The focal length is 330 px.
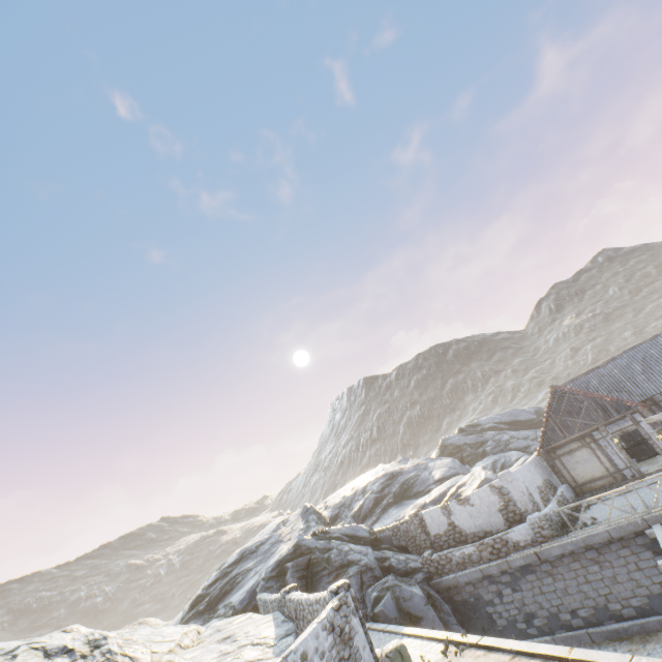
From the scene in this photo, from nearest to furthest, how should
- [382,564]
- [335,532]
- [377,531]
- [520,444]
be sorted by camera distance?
[382,564], [335,532], [377,531], [520,444]

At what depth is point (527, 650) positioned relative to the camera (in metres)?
8.80

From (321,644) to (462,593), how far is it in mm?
12242

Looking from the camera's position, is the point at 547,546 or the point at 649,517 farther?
the point at 547,546

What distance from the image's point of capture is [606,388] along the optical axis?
925 inches

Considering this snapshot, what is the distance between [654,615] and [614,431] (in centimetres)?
878

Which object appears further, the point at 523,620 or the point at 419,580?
the point at 419,580

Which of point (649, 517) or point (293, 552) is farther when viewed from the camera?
point (293, 552)

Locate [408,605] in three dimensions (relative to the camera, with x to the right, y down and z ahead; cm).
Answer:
(379, 1352, 1630)

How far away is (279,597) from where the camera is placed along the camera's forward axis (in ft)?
50.1

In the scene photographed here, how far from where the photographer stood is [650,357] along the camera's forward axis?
74.0 feet

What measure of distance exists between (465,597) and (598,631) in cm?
542

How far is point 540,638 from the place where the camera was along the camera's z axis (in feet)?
47.4

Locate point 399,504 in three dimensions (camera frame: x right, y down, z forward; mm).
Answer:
(5919, 14910, 28484)

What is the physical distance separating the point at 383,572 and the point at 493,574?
578 cm

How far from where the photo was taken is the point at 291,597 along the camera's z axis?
14.0 meters

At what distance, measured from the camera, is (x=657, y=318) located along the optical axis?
240ft

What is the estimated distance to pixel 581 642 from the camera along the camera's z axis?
44.4ft

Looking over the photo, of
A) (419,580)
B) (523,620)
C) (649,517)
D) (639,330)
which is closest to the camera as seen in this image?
(649,517)

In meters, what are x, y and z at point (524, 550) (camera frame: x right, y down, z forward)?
(9.11, 10.33, 15.55)

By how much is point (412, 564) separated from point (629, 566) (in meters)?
9.86

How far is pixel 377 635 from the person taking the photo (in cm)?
1459

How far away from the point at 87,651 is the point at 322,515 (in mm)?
19183
